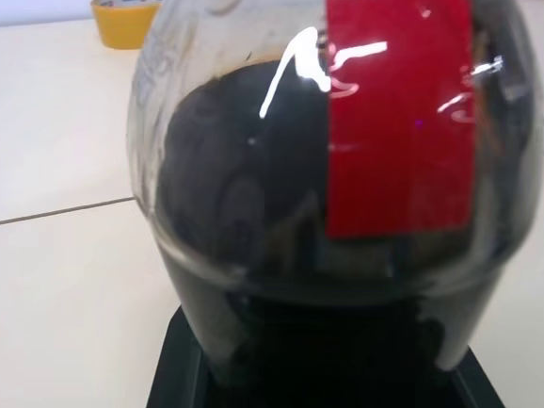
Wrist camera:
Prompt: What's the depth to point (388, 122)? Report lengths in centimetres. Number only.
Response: 12.9

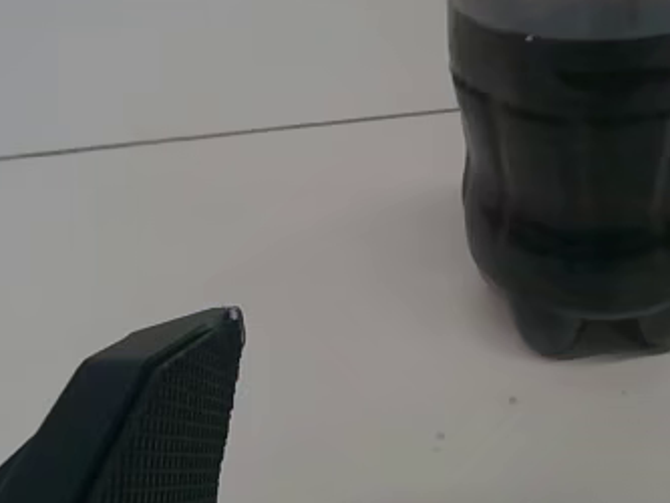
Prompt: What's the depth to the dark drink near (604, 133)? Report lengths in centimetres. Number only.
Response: 15.1

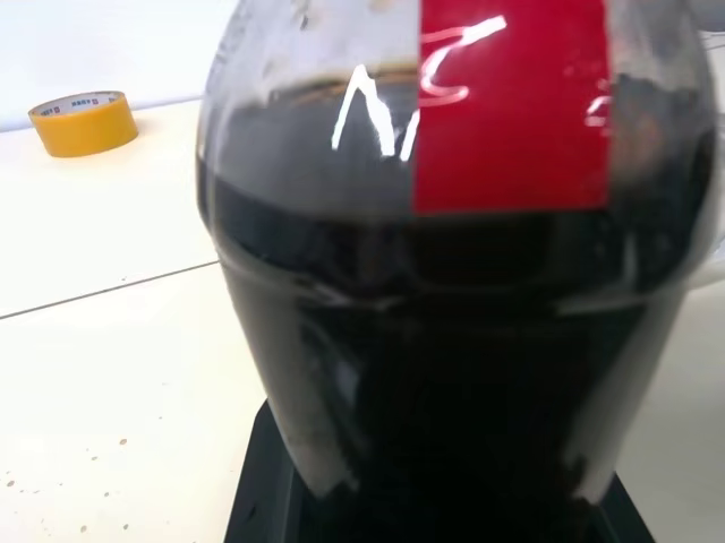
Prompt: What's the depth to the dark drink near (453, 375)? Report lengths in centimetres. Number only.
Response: 9.4

